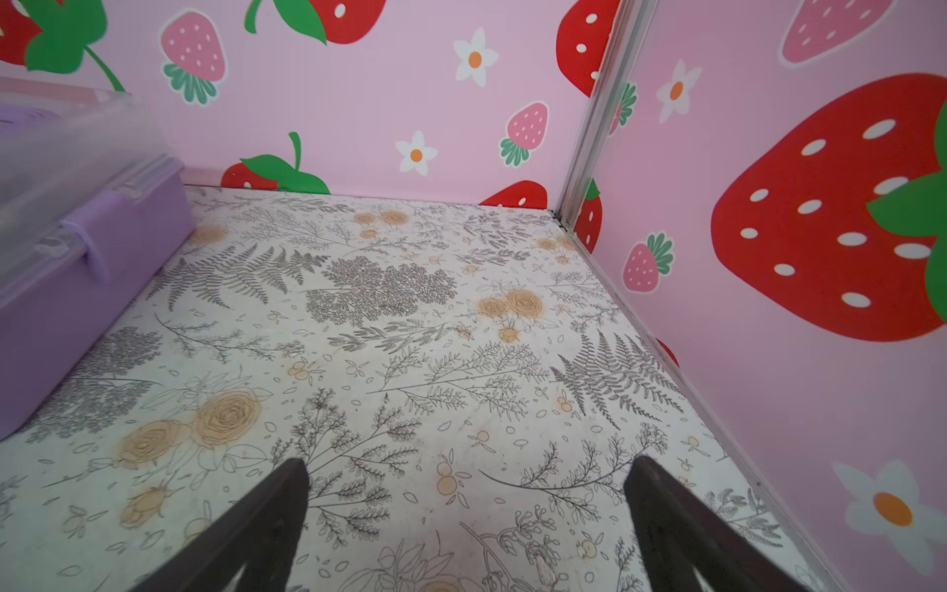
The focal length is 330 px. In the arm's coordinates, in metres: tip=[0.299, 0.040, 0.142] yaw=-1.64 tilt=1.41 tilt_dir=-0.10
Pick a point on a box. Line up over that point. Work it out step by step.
Box: pixel (77, 277)
Where the gripper would land: below the picture
Error right in the picture ~ -0.261 m
Error up in the picture ~ 0.147 m
Picture right, in the arm's axes = (cos(yaw), sin(yaw)) = (cos(-1.64), sin(-1.64)) = (-0.069, -0.998)
Picture up, in the arm's axes = (-sin(yaw), cos(yaw)) = (0.998, -0.069)
Move = error right * picture right + error up * picture up = -0.261 * (-0.069, -0.998) + 0.147 * (0.998, -0.069) = (0.165, 0.250) m
Goal = tip + move = (0.299, 0.040) + (0.165, 0.250) = (0.464, 0.290) m
Length of the move = sqrt(0.165**2 + 0.250**2) = 0.300 m
Already lined up (within 0.02 m)? 0.300 >= 0.02, so no
